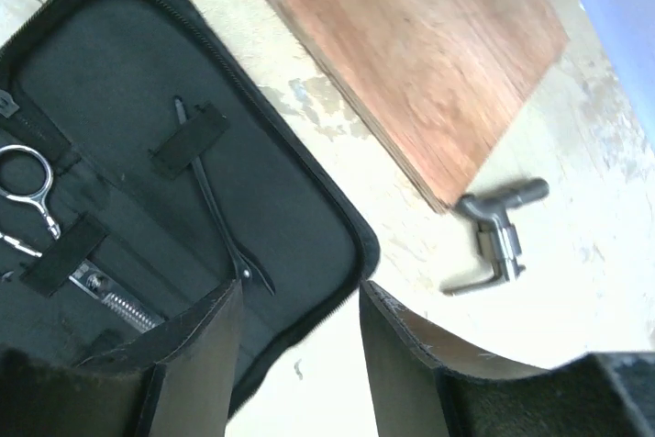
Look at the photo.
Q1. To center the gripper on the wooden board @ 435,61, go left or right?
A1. Right.

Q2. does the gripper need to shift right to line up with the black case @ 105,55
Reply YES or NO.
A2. NO.

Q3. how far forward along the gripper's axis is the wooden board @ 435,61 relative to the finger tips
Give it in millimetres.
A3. About 206 mm.

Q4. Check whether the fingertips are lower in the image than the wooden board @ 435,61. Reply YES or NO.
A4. YES.

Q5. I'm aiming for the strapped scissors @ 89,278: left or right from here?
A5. Left.

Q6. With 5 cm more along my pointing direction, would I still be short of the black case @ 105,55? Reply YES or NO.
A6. YES.

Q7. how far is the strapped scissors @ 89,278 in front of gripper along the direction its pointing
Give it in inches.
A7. About 1.3 in.

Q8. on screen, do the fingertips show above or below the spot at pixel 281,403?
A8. Above.

